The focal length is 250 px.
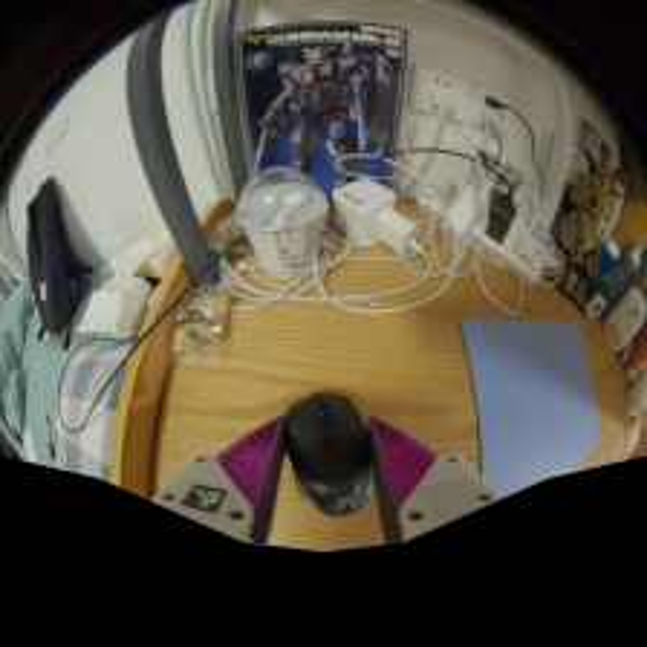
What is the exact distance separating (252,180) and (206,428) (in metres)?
0.245

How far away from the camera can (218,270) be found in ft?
0.894

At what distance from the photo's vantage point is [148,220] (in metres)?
0.440

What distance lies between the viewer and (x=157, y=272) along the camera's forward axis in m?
0.403

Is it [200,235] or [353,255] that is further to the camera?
[353,255]

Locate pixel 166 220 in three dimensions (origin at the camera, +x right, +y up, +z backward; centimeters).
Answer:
(-15.2, 9.8, -19.3)

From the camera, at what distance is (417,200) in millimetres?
355

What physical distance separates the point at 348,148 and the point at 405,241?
140 millimetres

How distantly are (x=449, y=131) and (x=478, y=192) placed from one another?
0.471 feet

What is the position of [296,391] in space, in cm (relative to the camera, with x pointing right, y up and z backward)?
(-2.5, -6.1, -21.7)

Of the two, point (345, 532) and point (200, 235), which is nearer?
point (345, 532)

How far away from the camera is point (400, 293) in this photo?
0.271 meters

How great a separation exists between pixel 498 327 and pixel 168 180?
1.211 ft

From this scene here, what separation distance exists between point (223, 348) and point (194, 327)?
0.121 ft

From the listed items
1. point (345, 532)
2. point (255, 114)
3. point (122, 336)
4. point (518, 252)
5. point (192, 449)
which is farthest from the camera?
point (122, 336)

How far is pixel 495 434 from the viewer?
0.182 metres

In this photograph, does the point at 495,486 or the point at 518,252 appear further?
the point at 518,252

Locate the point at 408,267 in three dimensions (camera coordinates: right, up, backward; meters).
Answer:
(0.102, 0.067, -0.290)

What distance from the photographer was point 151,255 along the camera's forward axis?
0.379 meters

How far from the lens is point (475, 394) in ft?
0.681

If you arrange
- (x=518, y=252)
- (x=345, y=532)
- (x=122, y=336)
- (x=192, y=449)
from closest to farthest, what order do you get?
(x=345, y=532), (x=192, y=449), (x=518, y=252), (x=122, y=336)

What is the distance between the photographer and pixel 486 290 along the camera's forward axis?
0.276 meters

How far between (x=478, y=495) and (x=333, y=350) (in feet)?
0.606
